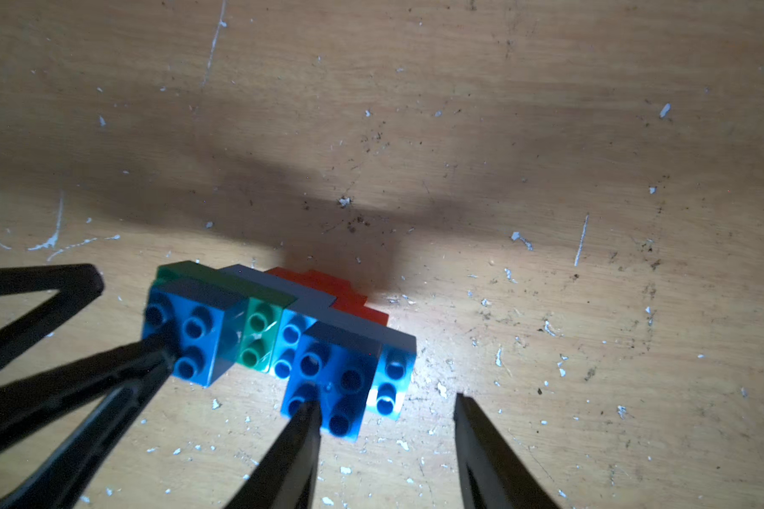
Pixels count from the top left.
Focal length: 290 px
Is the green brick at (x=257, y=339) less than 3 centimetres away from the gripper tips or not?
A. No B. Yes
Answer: A.
